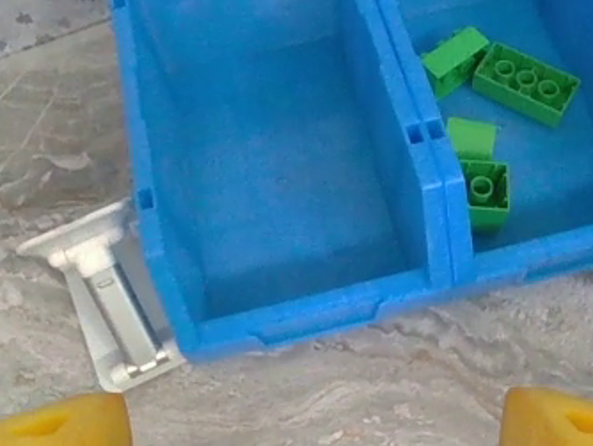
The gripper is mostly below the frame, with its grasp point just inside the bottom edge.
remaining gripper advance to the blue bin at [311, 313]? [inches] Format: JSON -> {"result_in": 9.4}
